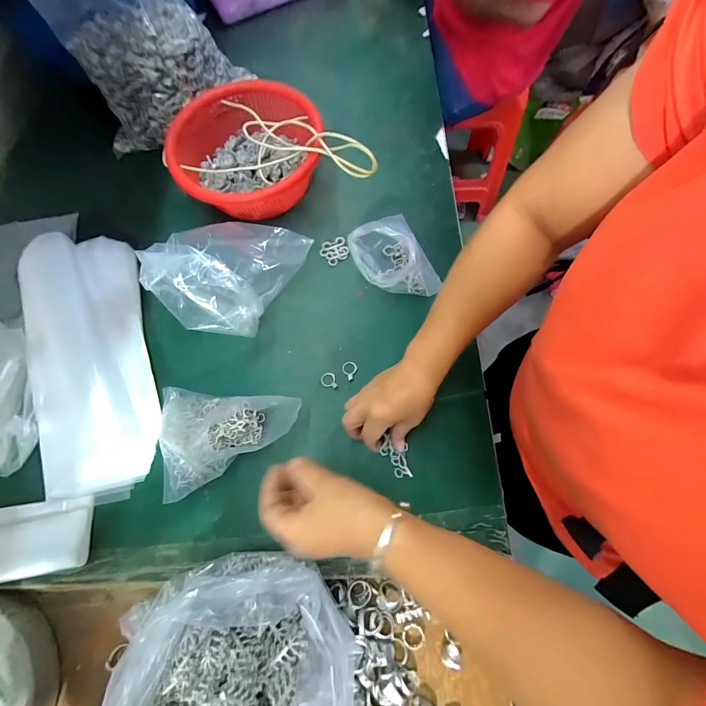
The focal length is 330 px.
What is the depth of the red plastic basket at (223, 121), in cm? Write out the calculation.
Edges: (164, 157), (321, 157)
Actual size ≈ 24.1 cm
Size in the image = 321 - 164 = 157 px
Depth = focal length * actual size / size in the image = 330 * 24.1 / 157 = 50.7 cm
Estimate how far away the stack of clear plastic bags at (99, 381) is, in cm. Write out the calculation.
Edges: (62, 234), (100, 497)
Actual size ≈ 36.5 cm
Size in the image = sqrt((100 - 62)^2 + (497 - 234)^2) = 266 px
Depth = focal length * actual size / size in the image = 330 * 36.5 / 266 = 45.3 cm
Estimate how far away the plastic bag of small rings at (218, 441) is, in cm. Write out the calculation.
Edges: (161, 409), (300, 409)
Actual size ≈ 17.4 cm
Size in the image = 300 - 161 = 139 px
Depth = focal length * actual size / size in the image = 330 * 17.4 / 139 = 41.3 cm
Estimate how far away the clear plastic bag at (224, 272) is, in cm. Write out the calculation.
Edges: (135, 252), (297, 272)
Actual size ≈ 22.0 cm
Size in the image = sqrt((297 - 135)^2 + (272 - 252)^2) = 163 px
Depth = focal length * actual size / size in the image = 330 * 22.0 / 163 = 44.5 cm
